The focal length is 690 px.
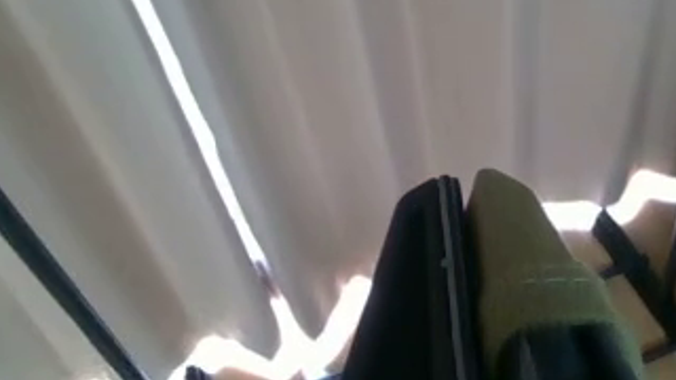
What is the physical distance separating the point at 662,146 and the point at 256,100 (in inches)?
25.38

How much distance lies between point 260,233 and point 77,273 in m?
0.246

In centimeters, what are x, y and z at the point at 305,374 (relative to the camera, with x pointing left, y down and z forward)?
(5.2, 30.7, 113.7)

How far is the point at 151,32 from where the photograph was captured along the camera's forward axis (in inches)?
29.57

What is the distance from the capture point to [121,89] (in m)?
0.790

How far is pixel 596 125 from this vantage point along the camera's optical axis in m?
0.984

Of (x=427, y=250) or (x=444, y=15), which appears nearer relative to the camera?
(x=427, y=250)

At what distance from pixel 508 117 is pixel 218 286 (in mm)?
495

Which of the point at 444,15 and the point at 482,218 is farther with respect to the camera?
the point at 444,15

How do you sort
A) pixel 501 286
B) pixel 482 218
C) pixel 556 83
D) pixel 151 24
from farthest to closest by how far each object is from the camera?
pixel 556 83 > pixel 151 24 > pixel 482 218 > pixel 501 286

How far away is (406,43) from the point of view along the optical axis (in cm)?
82.4

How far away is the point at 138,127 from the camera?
2.729 feet

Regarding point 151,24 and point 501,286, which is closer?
point 501,286

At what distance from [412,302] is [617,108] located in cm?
93.8

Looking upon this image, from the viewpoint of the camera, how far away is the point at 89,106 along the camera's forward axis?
0.794 m

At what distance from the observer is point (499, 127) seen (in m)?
0.951

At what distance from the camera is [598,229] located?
1164 mm

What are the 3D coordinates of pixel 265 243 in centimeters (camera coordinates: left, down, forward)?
(10.1, 7.8, 99.6)

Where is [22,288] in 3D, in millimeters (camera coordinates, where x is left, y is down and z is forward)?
(402, 128, 924)

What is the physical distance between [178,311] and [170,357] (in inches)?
4.37

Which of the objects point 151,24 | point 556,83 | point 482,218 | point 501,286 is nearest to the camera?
point 501,286

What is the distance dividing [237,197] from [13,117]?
0.277 meters

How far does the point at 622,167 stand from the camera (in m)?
1.067
